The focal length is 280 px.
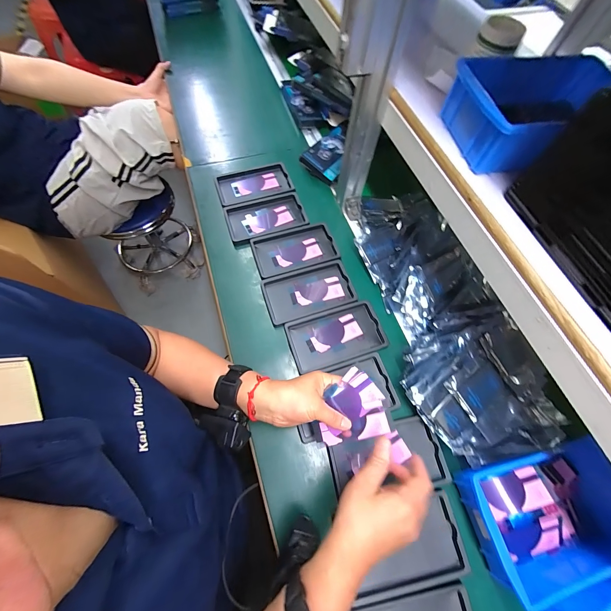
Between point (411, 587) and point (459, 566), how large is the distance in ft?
0.227

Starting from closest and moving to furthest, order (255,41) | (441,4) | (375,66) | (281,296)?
(375,66) → (281,296) → (441,4) → (255,41)

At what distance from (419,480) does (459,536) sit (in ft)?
0.479

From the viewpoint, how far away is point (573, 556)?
14.19 inches

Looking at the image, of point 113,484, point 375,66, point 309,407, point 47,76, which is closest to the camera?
point 113,484

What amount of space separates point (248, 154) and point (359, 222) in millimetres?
317

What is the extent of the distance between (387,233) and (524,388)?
1.094ft

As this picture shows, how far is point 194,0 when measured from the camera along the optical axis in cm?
88.9

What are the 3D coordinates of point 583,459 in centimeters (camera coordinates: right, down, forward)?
(40.1, 22.2, 40.6)

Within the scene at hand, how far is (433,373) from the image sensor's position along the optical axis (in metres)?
0.415

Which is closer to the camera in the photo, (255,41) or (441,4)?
(441,4)

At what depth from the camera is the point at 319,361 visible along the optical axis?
18.31 inches

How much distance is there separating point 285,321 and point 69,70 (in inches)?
33.00

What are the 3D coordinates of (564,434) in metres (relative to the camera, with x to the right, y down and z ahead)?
(0.359, 0.178, 0.389)

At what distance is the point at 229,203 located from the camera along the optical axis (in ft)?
1.968

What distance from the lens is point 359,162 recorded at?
510mm

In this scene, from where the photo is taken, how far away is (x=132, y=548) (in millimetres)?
202

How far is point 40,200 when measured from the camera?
0.759 metres

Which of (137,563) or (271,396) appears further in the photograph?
(271,396)

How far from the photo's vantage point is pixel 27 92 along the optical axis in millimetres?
698

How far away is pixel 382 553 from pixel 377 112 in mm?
572

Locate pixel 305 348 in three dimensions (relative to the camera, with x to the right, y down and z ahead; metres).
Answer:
(0.000, 0.073, 0.476)

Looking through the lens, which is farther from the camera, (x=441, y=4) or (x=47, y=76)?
(x=47, y=76)
